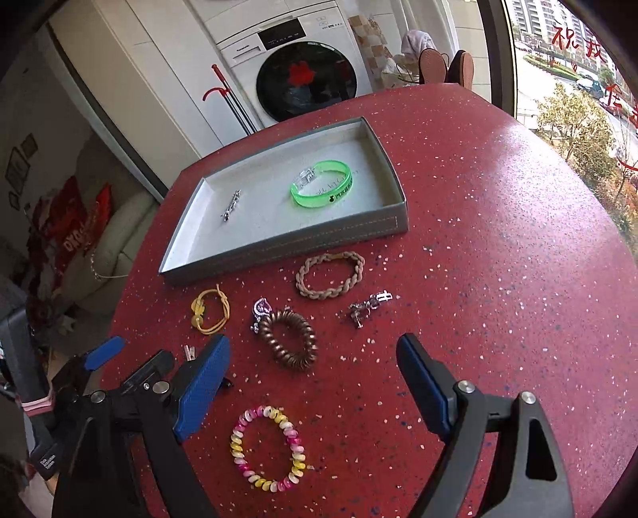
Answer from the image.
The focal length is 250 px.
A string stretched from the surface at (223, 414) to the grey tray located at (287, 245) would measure 6.5in.
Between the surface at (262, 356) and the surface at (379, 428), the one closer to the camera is the surface at (379, 428).
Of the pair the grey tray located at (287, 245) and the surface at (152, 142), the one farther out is the surface at (152, 142).
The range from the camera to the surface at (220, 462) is 6.0in.
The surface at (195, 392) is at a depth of 2.9in.
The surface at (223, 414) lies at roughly 7.0in from the camera.
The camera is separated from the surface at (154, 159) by 35.2in.
